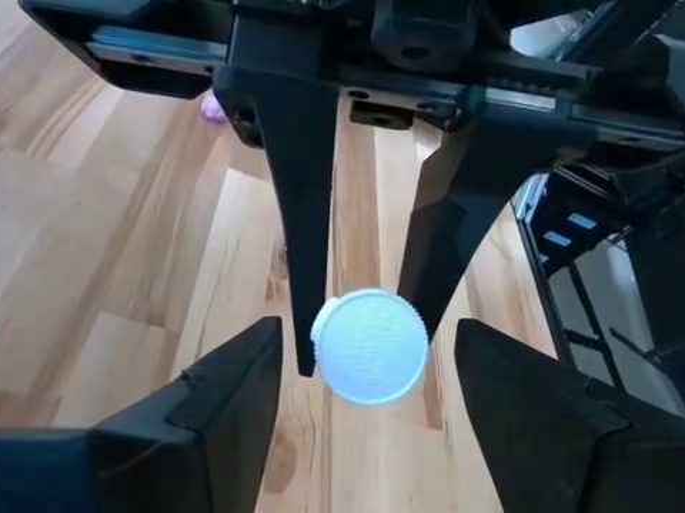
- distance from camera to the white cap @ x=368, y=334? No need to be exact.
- 0.10 m
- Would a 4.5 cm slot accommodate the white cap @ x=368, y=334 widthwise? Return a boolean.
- true
